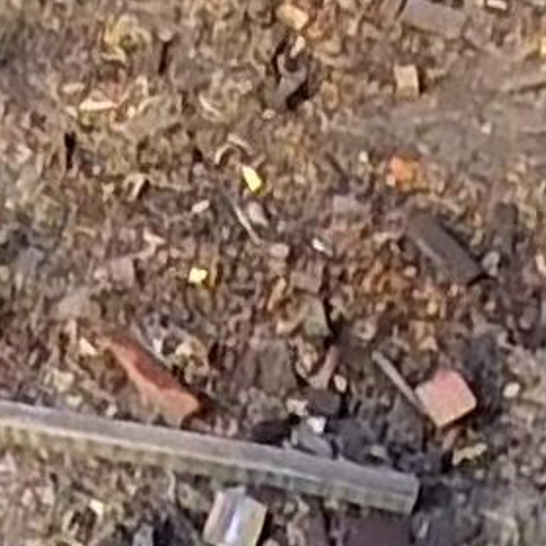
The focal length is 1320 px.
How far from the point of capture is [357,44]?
1.418m

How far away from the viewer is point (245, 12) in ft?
4.681

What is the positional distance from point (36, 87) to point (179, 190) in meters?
0.197

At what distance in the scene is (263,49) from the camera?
1398mm

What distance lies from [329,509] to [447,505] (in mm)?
95

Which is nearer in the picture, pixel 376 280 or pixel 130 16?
pixel 376 280

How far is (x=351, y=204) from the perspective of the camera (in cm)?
126.0

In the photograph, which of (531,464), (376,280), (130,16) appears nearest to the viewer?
(531,464)

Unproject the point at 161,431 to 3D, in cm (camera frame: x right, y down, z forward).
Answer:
(-8.9, 12.6, 105.4)

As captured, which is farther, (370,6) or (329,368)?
(370,6)

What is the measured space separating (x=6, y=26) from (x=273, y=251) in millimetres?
398

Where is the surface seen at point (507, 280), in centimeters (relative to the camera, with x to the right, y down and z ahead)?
(21.7, 0.7, 122.3)

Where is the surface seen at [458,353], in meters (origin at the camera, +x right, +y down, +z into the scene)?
(0.163, 0.070, 1.167)

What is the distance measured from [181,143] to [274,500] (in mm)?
404

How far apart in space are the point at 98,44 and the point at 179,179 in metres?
0.203

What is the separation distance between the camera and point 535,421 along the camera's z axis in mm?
1121

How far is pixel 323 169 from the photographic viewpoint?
128.4cm

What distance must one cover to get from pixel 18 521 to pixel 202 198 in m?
0.382

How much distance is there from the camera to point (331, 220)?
1.251 metres

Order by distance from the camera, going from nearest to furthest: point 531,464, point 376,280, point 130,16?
1. point 531,464
2. point 376,280
3. point 130,16

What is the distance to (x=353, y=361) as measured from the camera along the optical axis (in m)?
1.158

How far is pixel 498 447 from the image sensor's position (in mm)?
1100

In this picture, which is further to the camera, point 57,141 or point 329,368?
point 57,141
